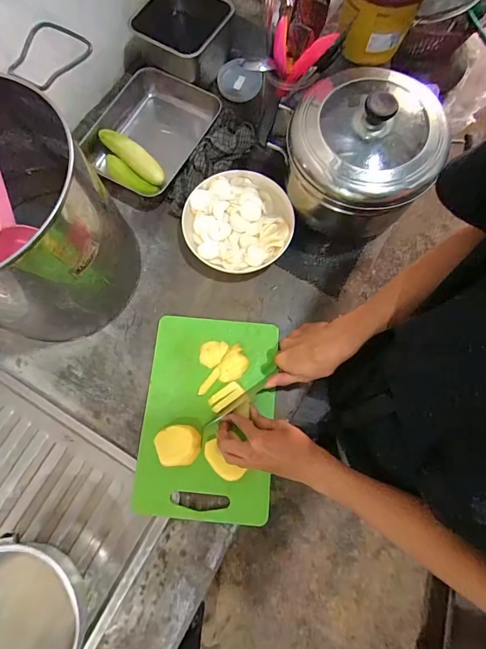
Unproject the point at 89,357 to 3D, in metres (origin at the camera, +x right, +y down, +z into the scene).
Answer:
(-0.255, 0.051, 0.609)

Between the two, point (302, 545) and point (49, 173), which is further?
point (302, 545)

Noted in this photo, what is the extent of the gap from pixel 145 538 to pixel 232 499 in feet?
0.445

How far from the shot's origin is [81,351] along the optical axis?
24.05 inches

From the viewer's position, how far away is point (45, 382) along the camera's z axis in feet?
1.967

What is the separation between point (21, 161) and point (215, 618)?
1347mm

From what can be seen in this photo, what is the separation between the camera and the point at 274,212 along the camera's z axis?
2.051 feet

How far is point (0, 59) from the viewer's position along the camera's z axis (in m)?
0.478

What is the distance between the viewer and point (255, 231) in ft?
2.033

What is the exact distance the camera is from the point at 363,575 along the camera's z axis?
1.215 meters

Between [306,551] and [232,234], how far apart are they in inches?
43.06

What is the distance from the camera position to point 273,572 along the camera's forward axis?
122.8 centimetres

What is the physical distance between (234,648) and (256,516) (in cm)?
93.8

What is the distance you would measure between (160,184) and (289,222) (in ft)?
0.815

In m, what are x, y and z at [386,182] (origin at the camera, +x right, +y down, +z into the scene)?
(0.193, -0.194, 0.489)

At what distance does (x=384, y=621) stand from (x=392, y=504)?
3.351 ft

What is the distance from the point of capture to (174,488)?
56.5 cm

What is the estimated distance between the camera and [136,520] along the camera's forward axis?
0.561m

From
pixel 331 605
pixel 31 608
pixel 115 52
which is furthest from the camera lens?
pixel 331 605

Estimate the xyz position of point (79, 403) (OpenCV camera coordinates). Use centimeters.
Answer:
(-26.2, 12.3, 59.5)

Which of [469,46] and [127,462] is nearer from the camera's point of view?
[127,462]

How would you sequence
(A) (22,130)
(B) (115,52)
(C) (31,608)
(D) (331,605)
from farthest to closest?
(D) (331,605) → (B) (115,52) → (C) (31,608) → (A) (22,130)

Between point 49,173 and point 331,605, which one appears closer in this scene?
point 49,173
